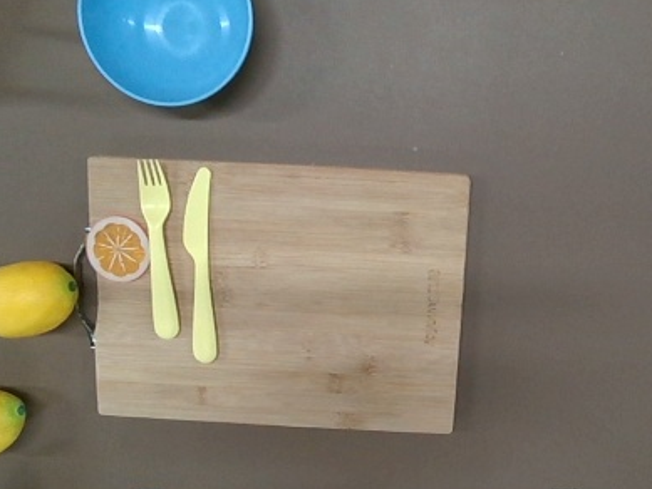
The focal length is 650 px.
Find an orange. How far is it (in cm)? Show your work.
Position in the image: (118, 245)
Edges: (117, 216), (117, 280)
Apparent size = 280 - 216 = 64 px
Real size: about 5.6 cm
Distance = focal length * real size / apparent size = 650 * 5.6 / 64 = 56.9 cm
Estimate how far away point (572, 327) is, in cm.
59.3
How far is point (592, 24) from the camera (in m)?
0.544
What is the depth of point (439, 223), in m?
0.563
